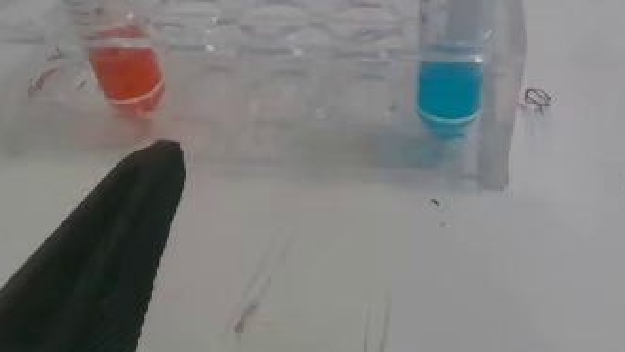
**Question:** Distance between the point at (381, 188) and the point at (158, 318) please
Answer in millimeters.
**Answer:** approximately 112 mm

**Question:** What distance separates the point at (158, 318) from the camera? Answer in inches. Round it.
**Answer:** approximately 10 in

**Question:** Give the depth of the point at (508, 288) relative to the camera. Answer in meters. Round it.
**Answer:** approximately 0.24 m

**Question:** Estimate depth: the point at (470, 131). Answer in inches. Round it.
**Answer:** approximately 11 in

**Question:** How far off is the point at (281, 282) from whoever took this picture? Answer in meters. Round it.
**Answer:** approximately 0.25 m

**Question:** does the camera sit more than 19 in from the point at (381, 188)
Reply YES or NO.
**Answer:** NO

